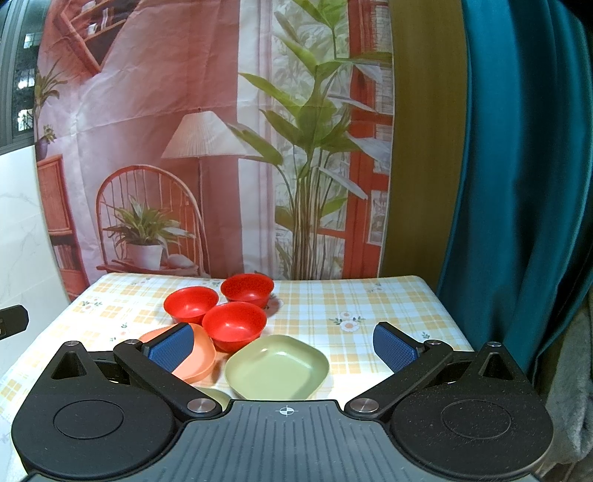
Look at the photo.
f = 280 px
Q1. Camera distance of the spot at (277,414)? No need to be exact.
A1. 6 centimetres

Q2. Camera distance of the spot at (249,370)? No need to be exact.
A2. 44 centimetres

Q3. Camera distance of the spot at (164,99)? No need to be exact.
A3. 62 centimetres

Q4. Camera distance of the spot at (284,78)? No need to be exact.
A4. 59 centimetres

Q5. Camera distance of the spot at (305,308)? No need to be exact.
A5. 62 centimetres

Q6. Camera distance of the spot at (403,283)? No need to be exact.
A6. 71 centimetres

